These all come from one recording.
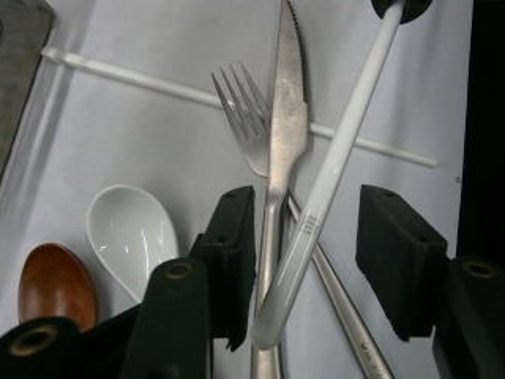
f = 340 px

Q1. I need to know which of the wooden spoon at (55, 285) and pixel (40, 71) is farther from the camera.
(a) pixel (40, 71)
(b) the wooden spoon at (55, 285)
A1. (a)

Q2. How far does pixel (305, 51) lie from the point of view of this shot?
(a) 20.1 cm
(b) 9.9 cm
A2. (a)

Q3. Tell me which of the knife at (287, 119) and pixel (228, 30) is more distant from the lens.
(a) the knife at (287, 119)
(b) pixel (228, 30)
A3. (b)

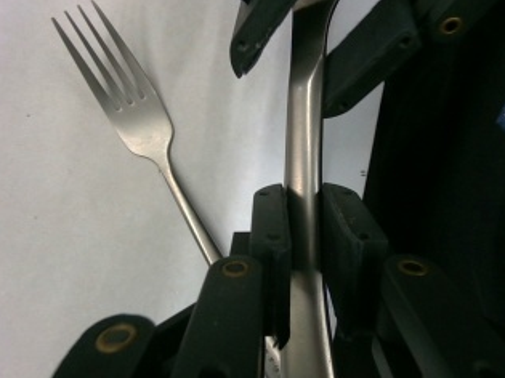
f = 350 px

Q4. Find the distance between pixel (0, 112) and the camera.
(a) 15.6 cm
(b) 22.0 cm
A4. (a)

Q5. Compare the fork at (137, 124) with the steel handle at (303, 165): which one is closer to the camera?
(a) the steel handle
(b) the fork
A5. (a)

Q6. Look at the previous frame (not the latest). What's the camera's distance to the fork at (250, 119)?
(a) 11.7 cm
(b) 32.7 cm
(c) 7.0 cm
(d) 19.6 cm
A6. (d)

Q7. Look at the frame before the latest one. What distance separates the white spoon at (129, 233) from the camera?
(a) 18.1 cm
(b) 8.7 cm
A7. (a)

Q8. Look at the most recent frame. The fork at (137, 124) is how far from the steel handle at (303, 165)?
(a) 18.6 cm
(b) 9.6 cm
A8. (b)

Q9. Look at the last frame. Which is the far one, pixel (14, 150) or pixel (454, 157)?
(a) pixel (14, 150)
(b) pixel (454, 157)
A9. (b)

